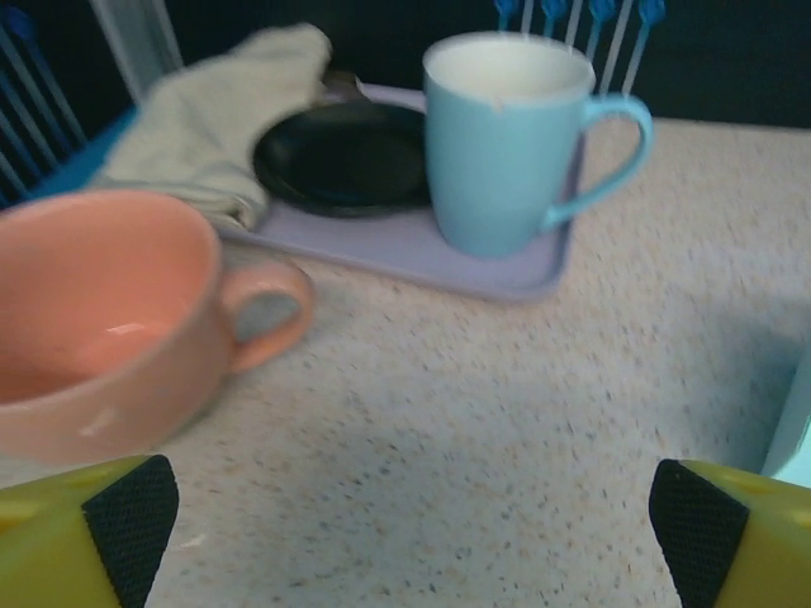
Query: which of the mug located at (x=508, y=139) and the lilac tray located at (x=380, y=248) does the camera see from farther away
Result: lilac tray
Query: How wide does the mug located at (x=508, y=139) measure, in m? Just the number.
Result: 0.112
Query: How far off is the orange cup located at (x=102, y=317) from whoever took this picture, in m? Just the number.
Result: 0.230
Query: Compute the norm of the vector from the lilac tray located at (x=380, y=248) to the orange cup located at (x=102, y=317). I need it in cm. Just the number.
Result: 15.5
